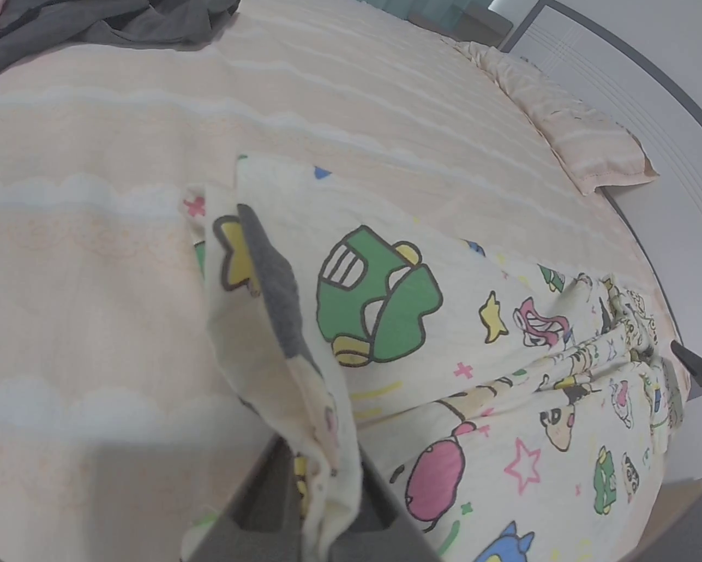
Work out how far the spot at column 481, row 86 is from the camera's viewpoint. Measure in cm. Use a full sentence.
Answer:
The distance between the lens and the spot at column 481, row 86 is 58.5 cm.
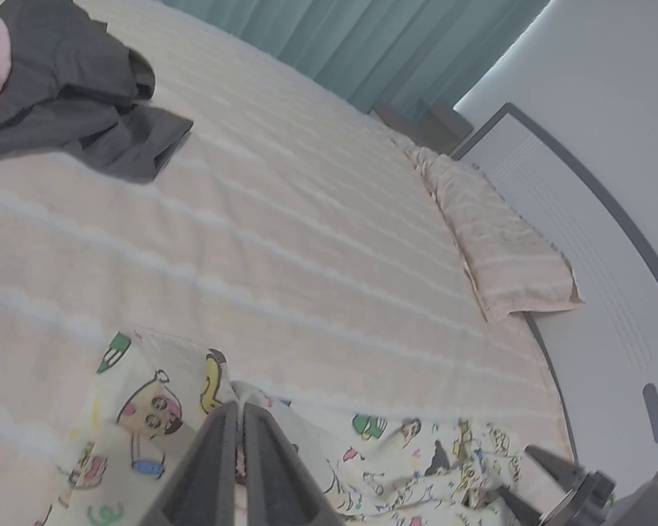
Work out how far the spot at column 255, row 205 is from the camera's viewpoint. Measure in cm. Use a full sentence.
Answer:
The distance between the lens and the spot at column 255, row 205 is 35.0 cm.
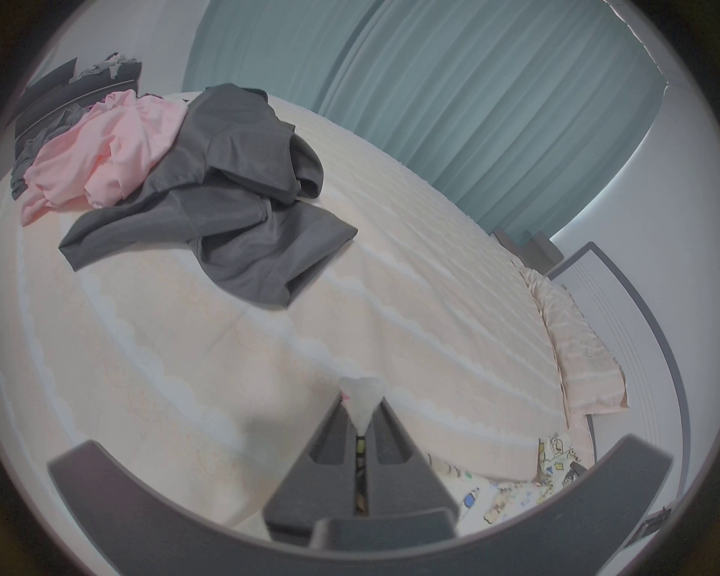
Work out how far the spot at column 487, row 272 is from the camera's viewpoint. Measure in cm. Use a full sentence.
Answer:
The distance between the lens and the spot at column 487, row 272 is 46.4 cm.
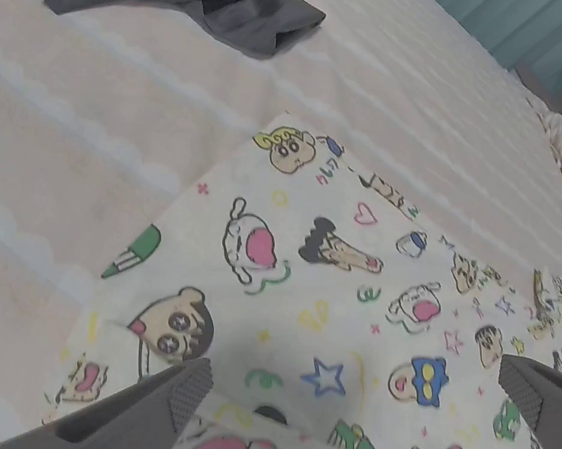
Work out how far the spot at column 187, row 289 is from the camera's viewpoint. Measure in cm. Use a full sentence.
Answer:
The distance between the lens and the spot at column 187, row 289 is 16.7 cm.
